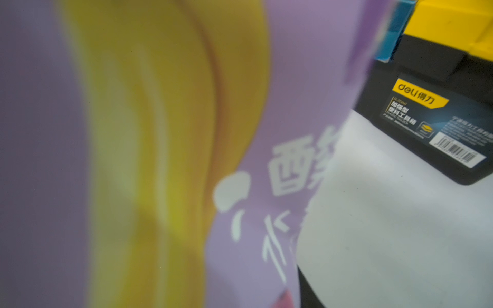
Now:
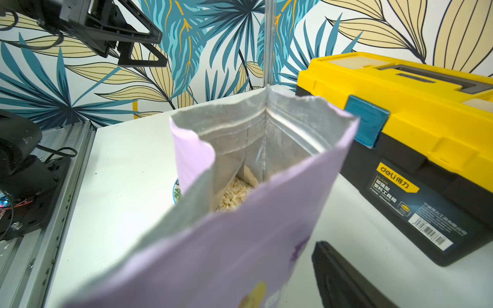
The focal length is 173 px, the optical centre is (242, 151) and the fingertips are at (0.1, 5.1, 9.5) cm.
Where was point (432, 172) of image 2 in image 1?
[470, 73]
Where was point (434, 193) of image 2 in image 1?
[468, 101]
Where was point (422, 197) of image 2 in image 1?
[450, 110]
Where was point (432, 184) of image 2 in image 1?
[467, 91]
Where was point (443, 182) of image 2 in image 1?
[484, 83]
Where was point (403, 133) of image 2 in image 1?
[435, 25]
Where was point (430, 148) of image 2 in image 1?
[474, 38]
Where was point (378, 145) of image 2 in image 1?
[397, 55]
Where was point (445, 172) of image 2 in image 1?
[492, 66]
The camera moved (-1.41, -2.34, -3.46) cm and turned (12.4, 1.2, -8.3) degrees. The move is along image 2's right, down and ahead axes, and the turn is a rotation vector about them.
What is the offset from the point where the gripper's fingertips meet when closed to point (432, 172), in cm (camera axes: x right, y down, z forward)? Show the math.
Same point in image 1: (470, 73)
Lens distortion: small, but non-square pixels can throw off triangulation
Depth ≈ 20.3 cm
Right of the camera ≈ 22.3 cm
Down from the camera ≈ 2.3 cm
Offset = (right, down, depth) − fingertips = (22.3, 2.3, 20.3) − (0.1, 5.1, 9.5) = (22.2, -2.8, 10.8) cm
If I closed now, would that point be between the fingertips? no
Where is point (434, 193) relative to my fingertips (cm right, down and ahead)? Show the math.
Same point in image 1: (468, 101)
Lens distortion: small
Without the rotation = (468, 101) rotated by (-12.4, -1.2, 8.3) degrees = (457, 171)
Disparity in x = 457 − 434 = 23 px
Pixels from centre = 457 − 242 = 215 px
Depth = (focal length × move right − pixels from centre × move ahead) ÷ disparity = (173 × (-1.41) − 215 × (-3.46)) ÷ 23 = (-243.93 − (-743.9)) ÷ 23 = 499.97 ÷ 23 = 21.7 cm
Right of the camera ≈ 24.1 cm
Down from the camera ≈ 4.9 cm
Offset = (right, down, depth) − fingertips = (24.1, 4.9, 21.7) − (0.1, 5.1, 9.5) = (24.0, -0.2, 12.2) cm
If I closed now, would that point be between the fingertips? no
